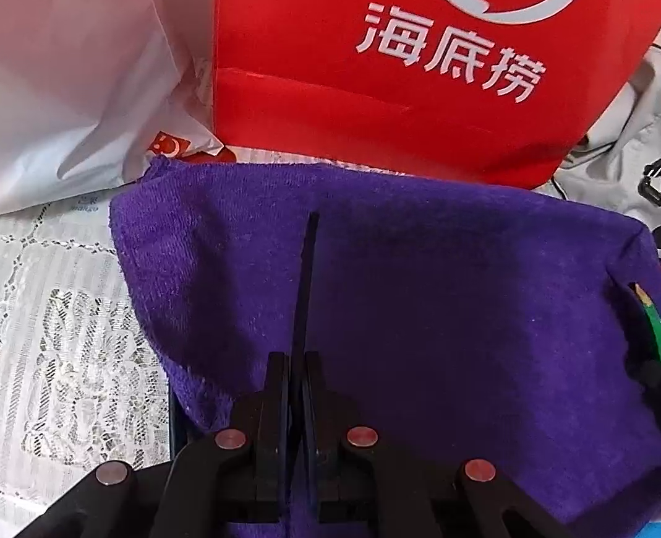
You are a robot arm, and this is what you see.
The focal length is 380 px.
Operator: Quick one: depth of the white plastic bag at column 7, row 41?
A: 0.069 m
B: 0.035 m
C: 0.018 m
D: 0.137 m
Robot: A: 0.069 m
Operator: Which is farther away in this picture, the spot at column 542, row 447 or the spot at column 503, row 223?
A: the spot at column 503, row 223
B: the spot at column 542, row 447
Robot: A: the spot at column 503, row 223
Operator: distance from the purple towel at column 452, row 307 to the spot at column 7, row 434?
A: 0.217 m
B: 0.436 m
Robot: A: 0.217 m
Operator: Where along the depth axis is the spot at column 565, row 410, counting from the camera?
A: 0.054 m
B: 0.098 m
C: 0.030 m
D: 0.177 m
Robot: D: 0.177 m
